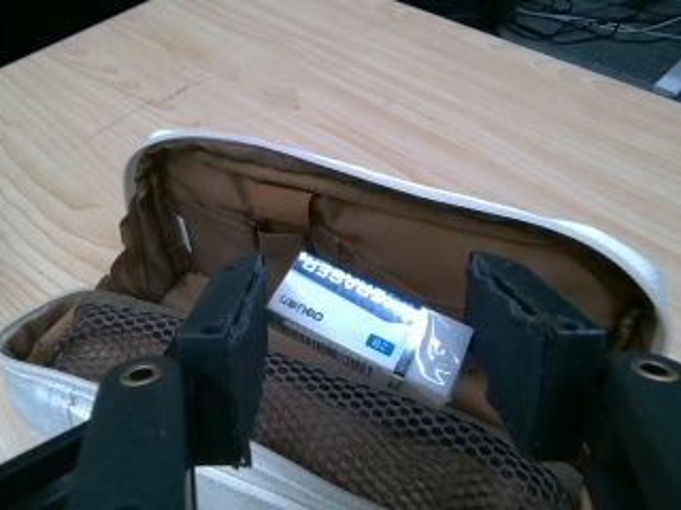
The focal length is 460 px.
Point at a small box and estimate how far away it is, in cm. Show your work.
Location: (369, 326)
Endpoints: (351, 366), (388, 290)
Apparent size = sqrt((388 - 351)^2 + (366 - 290)^2) = 85 px
Physical size: about 1.6 cm
Distance from the camera = focal length * physical size / apparent size = 460 * 1.6 / 85 = 8.7 cm
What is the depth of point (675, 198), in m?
0.285
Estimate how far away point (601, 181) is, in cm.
29.6
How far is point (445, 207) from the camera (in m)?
0.156
